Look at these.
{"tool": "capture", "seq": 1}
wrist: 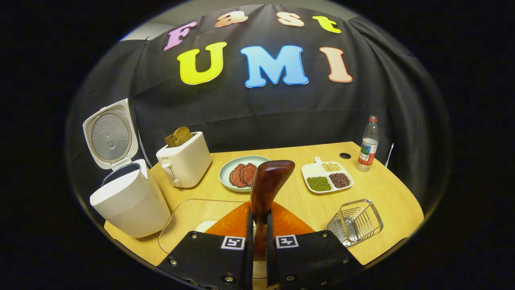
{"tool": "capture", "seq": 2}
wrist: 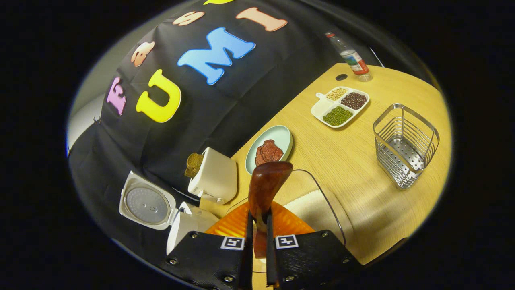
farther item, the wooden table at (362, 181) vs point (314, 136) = point (314, 136)
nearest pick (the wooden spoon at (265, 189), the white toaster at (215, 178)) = wooden spoon
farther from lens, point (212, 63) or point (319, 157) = point (212, 63)
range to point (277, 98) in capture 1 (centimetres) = 63.8
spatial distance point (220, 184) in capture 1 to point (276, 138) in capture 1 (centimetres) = 43.4
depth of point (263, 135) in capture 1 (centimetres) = 71.9
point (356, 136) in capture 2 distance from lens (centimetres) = 22.8
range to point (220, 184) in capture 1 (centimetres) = 41.9
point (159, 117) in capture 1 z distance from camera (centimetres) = 66.0
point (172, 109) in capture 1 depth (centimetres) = 64.8
